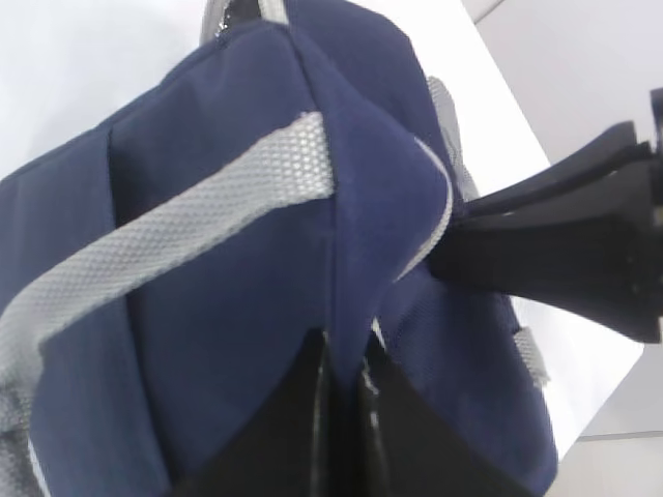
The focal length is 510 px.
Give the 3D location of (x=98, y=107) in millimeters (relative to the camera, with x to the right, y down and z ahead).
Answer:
(-171, -92, 378)

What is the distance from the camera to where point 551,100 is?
86.5cm

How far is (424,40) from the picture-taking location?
2.309 feet

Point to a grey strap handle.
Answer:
(156, 243)

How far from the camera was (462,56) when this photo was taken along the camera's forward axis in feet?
2.475

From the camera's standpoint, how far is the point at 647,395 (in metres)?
0.961

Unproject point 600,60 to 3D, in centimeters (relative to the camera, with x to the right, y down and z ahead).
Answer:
(41.4, -26.4, 79.3)

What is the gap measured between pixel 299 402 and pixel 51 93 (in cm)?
35.7

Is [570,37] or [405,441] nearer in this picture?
[405,441]

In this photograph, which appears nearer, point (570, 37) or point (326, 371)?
point (326, 371)

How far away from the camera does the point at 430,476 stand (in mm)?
64

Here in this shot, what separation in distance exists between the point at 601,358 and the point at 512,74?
19.51 inches

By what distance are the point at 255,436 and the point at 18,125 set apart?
0.343m

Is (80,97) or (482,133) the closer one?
(80,97)

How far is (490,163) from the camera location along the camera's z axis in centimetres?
68.2

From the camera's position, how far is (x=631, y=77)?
774mm

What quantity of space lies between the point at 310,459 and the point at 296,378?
2.5cm

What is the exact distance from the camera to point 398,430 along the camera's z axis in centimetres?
7.6
